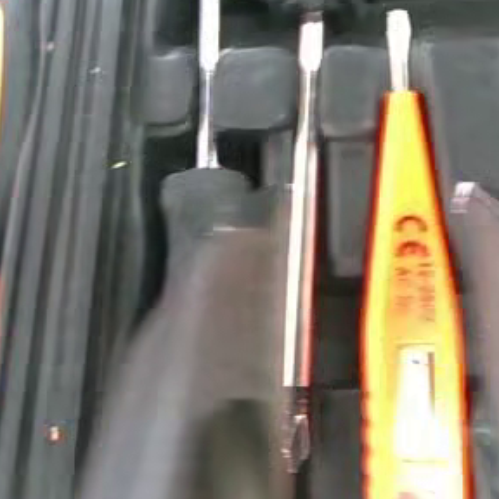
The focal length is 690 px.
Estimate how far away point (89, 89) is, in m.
0.142
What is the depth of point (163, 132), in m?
0.143
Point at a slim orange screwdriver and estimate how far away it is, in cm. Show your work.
Pixel: (413, 326)
Edges: (364, 289), (458, 288)
Apparent size = √((458 - 364)² + (289 - 288)²) = 94 px
True size ≈ 1.7 cm
Distance = focal length · true size / apparent size = 690 · 1.7 / 94 = 12.5 cm
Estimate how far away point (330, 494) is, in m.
0.122
